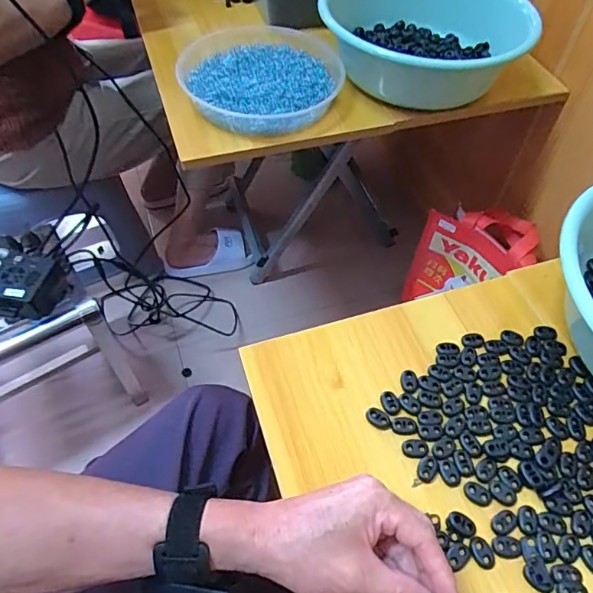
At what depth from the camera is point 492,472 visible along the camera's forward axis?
0.379 meters

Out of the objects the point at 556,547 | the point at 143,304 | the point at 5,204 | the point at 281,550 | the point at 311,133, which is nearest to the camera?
the point at 281,550

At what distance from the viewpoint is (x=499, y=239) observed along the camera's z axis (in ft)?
2.589

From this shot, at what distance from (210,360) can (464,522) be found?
0.687 meters

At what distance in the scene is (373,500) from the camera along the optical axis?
0.302 meters

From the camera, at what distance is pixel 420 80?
627 millimetres

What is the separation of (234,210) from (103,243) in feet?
0.968

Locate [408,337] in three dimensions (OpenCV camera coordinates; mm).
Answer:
(105, 39, 446)

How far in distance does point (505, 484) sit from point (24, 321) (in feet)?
1.991

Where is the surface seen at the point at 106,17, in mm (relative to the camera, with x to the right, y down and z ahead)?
(-345, -508, 919)

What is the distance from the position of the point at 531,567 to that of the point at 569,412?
135 mm

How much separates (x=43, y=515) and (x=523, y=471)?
0.346 meters

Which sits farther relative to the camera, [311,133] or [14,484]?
[311,133]

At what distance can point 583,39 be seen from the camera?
2.035 feet

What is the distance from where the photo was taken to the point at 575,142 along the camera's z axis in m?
0.695

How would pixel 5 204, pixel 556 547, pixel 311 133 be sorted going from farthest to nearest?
1. pixel 5 204
2. pixel 311 133
3. pixel 556 547

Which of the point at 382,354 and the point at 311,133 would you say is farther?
the point at 311,133

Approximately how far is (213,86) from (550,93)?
0.463 metres

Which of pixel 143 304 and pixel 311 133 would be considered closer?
pixel 311 133

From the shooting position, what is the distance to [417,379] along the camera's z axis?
42.7 cm

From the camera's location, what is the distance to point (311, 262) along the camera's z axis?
1.162 m

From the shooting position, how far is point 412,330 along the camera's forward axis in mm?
451

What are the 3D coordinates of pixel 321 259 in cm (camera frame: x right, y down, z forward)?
(6.1, -8.8, 115.4)
